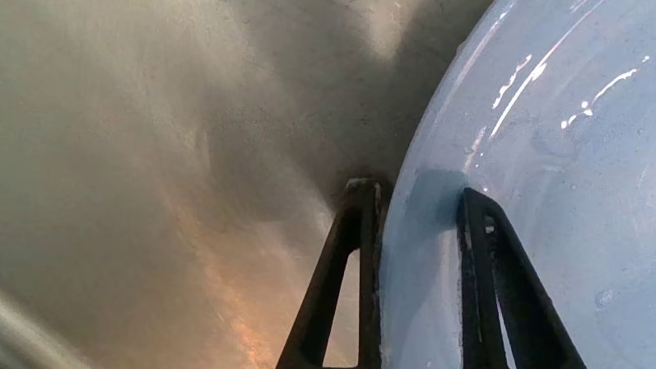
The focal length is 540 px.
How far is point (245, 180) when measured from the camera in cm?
11.7

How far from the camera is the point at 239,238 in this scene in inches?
4.83

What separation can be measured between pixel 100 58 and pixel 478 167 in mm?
80

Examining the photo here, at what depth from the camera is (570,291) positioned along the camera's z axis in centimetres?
13.2

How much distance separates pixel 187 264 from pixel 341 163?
0.043 meters

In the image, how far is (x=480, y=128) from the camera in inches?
4.50

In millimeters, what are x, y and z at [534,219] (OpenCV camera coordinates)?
(50, 8, 126)

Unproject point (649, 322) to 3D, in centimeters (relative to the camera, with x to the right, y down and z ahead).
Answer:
(8.7, 3.7, 13.6)

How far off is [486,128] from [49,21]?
0.285ft

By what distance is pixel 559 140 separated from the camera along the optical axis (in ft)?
0.394

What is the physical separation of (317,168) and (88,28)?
0.165 feet

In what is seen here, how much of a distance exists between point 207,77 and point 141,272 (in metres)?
0.049

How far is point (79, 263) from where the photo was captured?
123 millimetres

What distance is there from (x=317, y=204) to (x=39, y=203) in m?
0.059

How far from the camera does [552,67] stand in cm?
11.1

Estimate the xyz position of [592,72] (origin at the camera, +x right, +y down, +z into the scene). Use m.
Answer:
(0.057, -0.024, 0.114)

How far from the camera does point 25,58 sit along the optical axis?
10.4 centimetres

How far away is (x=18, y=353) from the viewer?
124 millimetres
